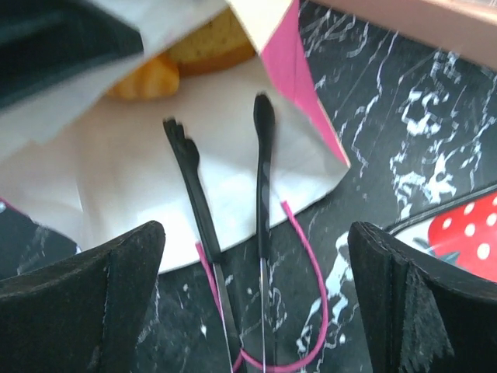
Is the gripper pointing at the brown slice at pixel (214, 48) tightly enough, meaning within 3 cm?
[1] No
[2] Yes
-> [1]
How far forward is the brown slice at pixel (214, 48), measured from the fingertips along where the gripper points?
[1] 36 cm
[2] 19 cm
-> [2]
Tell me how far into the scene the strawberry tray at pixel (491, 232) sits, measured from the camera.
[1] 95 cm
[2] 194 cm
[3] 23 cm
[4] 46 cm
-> [3]
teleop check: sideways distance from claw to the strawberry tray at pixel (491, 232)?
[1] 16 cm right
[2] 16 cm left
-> [1]
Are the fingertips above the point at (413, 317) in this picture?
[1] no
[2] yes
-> [2]
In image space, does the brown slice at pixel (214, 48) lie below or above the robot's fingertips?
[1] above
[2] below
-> [1]
